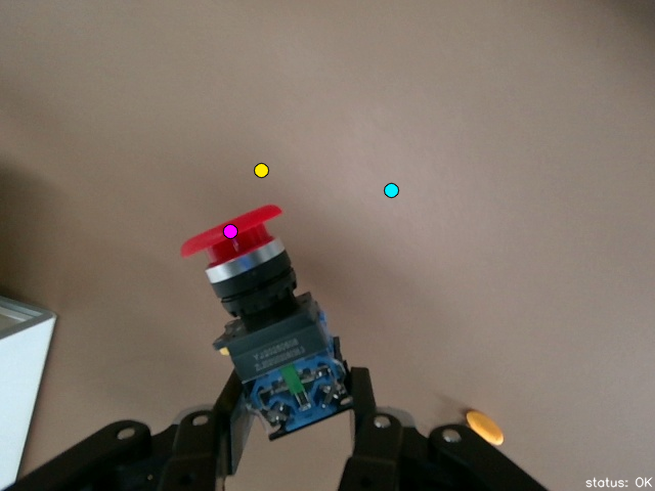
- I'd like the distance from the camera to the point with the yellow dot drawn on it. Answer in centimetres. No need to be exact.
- 39 cm
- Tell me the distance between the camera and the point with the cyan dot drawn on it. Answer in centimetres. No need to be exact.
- 39 cm
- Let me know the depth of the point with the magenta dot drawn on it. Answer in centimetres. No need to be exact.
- 13 cm
